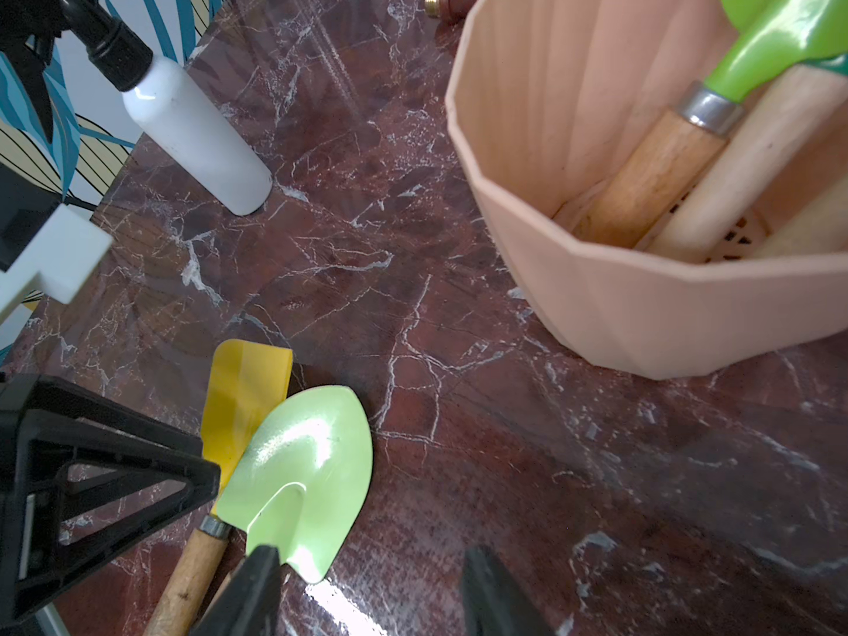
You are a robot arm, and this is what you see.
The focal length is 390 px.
If the image is split into two equal columns numbered 0 and 1 from the left, which holds the beige pot at x=572, y=69, column 0 or column 1? Column 1.
Which side edge of the image is the lime-green trowel at x=294, y=494 close to, left or right? Left.
Turned upside down, would this picture show the lime-green trowel at x=294, y=494 on the gripper's right? Yes.
